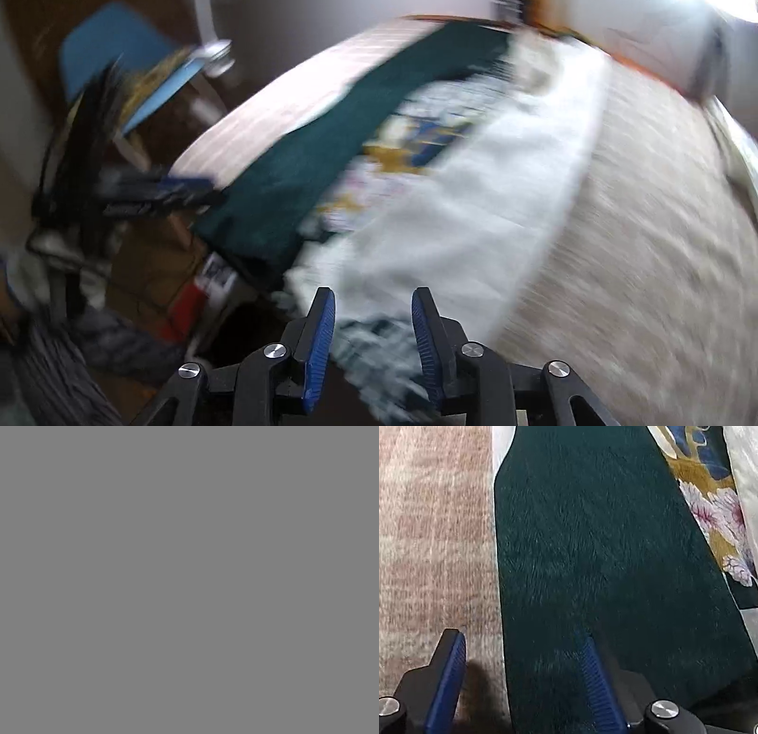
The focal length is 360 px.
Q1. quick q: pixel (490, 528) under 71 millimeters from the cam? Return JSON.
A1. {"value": false}

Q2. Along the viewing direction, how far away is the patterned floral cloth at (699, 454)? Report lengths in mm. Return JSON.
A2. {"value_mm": 222}

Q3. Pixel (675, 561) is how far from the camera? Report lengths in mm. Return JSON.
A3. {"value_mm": 169}

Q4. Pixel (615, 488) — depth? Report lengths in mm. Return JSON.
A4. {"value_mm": 176}

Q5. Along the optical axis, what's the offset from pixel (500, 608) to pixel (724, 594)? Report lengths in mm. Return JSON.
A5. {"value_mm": 34}

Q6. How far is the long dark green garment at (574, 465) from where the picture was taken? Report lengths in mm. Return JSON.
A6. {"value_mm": 174}

